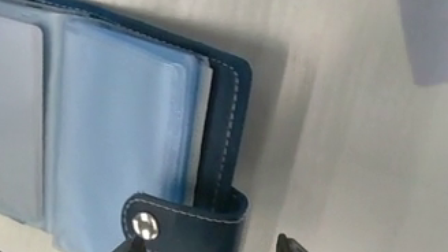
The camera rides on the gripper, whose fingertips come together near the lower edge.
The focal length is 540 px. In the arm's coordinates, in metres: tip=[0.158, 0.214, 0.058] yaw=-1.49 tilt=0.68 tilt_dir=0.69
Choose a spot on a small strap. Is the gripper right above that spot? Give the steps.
Small strap: at (198, 240)
Going straight down, the gripper lands at: (235, 226)
Offset right in the picture ≈ -0.010 m
Offset up in the picture ≈ -0.005 m
Picture right, in the arm's axes = (cos(yaw), sin(yaw)) = (cos(-1.49), sin(-1.49)) = (0.081, -0.997)
Picture up, in the arm's axes = (-sin(yaw), cos(yaw)) = (0.997, 0.081)
Move = offset right × picture right + offset up × picture up = -0.010 × (0.081, -0.997) + (-0.005) × (0.997, 0.081) = (-0.006, 0.010) m
Goal = tip + move = (0.158, 0.214) + (-0.006, 0.010) = (0.152, 0.224) m
Distance to move = √((-0.006)² + 0.010²) = 0.012 m
Lined up (within 0.02 m)? 0.012 < 0.02, so yes
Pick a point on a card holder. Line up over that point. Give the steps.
Card holder: at (89, 123)
Going straight down, the gripper lands at: (235, 226)
Offset right in the picture ≈ -0.067 m
Offset up in the picture ≈ 0.022 m
Picture right, in the arm's axes = (cos(yaw), sin(yaw)) = (cos(-1.49), sin(-1.49)) = (0.081, -0.997)
Picture up, in the arm's axes = (-sin(yaw), cos(yaw)) = (0.997, 0.081)
Move = offset right × picture right + offset up × picture up = -0.067 × (0.081, -0.997) + 0.022 × (0.997, 0.081) = (0.017, 0.069) m
Goal = tip + move = (0.158, 0.214) + (0.017, 0.069) = (0.175, 0.283) m
Distance to move = √(0.017² + 0.069²) = 0.071 m
Lined up to begin with (within 0.02 m)? 0.071 ≥ 0.02, so no
